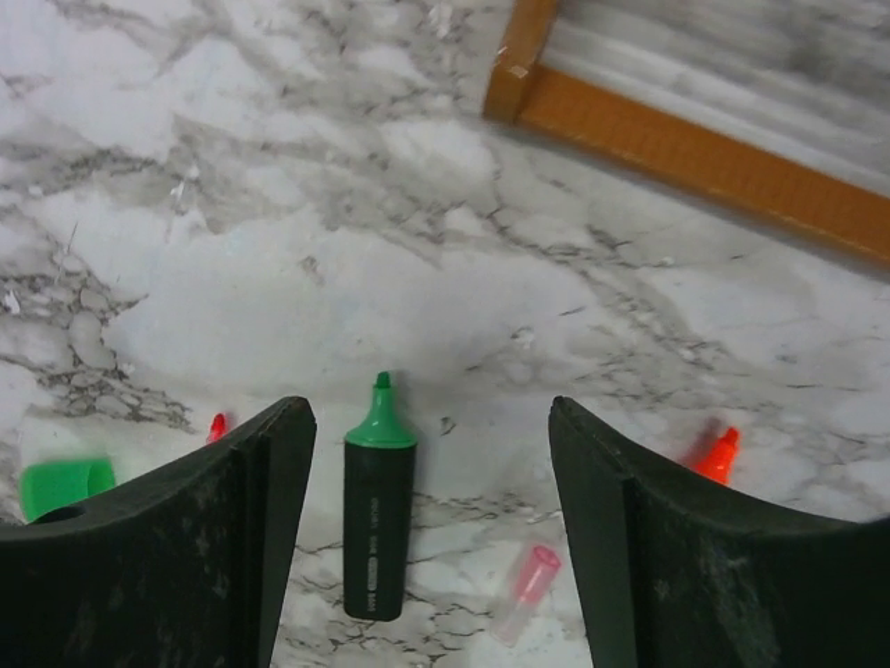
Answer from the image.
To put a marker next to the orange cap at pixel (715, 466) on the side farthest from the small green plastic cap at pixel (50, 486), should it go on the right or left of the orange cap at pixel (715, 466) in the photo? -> right
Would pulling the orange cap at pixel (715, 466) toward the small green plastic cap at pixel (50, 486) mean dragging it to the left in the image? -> yes
